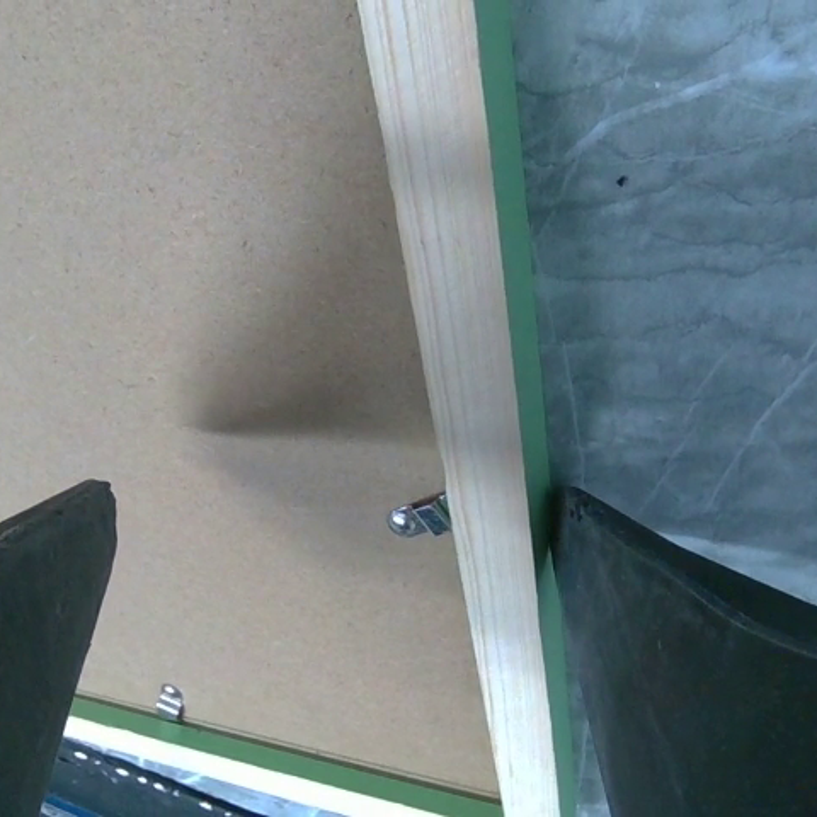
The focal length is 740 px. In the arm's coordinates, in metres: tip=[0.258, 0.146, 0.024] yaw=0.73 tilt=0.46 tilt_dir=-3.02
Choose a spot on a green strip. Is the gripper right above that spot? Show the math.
Green strip: pixel (487, 34)
Going straight down, the gripper lands at: (359, 453)
Gap right in the picture ≈ 0.022 m
Gap up in the picture ≈ 0.085 m
Picture right, in the arm's axes = (cos(yaw), sin(yaw)) = (cos(0.73), sin(0.73)) = (0.745, 0.667)
Picture up, in the arm's axes = (-sin(yaw), cos(yaw)) = (-0.667, 0.745)
Move = gap right · picture right + gap up · picture up = 0.022 · (0.745, 0.667) + 0.085 · (-0.667, 0.745) = (-0.040, 0.078) m
Goal = tip + move = (0.258, 0.146) + (-0.040, 0.078) = (0.218, 0.224) m
Length of the move = √((-0.040)² + 0.078²) = 0.088 m
Lined up (within 0.02 m)? 0.088 ≥ 0.02, so no
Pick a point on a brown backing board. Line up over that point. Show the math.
Brown backing board: pixel (12, 245)
Going straight down, the gripper lands at: (359, 453)
Gap right in the picture ≈ -0.084 m
Gap up in the picture ≈ 0.035 m
Picture right, in the arm's axes = (cos(yaw), sin(yaw)) = (cos(0.73), sin(0.73)) = (0.745, 0.667)
Picture up, in the arm's axes = (-sin(yaw), cos(yaw)) = (-0.667, 0.745)
Move = gap right · picture right + gap up · picture up = -0.084 · (0.745, 0.667) + 0.035 · (-0.667, 0.745) = (-0.086, -0.030) m
Goal = tip + move = (0.258, 0.146) + (-0.086, -0.030) = (0.172, 0.116) m
Length of the move = √((-0.086)² + (-0.030)²) = 0.091 m
Lined up already (within 0.02 m)? 0.091 ≥ 0.02, so no
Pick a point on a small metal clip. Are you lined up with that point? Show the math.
Small metal clip: pixel (422, 518)
Going straight down, the gripper lands at: (359, 453)
Gap right in the picture ≈ 0.015 m
Gap up in the picture ≈ -0.012 m
Picture right, in the arm's axes = (cos(yaw), sin(yaw)) = (cos(0.73), sin(0.73)) = (0.745, 0.667)
Picture up, in the arm's axes = (-sin(yaw), cos(yaw)) = (-0.667, 0.745)
Move = gap right · picture right + gap up · picture up = 0.015 · (0.745, 0.667) + (-0.012) · (-0.667, 0.745) = (0.019, 0.001) m
Goal = tip + move = (0.258, 0.146) + (0.019, 0.001) = (0.277, 0.147) m
Length of the move = √(0.019² + 0.001²) = 0.019 m
Lined up (within 0.02 m)? 0.019 < 0.02, so yes
